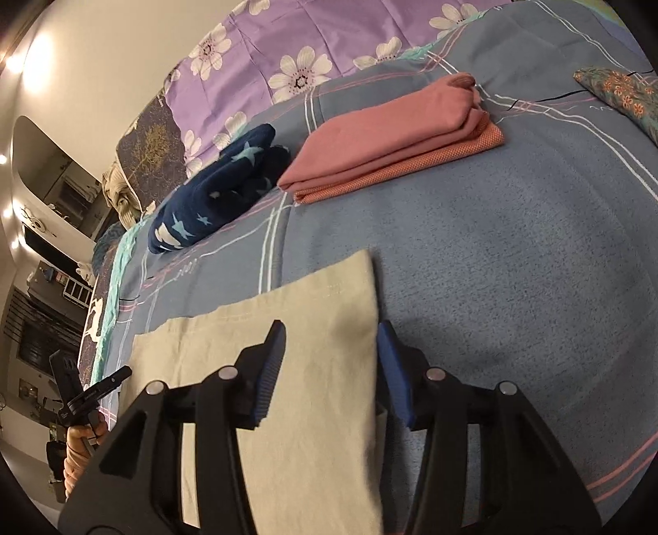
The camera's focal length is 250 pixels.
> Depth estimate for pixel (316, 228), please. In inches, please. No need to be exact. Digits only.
8
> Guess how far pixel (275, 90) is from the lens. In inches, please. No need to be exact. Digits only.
28
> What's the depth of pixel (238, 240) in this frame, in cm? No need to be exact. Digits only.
28
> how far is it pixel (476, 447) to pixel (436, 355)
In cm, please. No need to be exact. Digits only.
5
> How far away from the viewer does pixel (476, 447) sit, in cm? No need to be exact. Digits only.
8
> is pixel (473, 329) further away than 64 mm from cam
yes
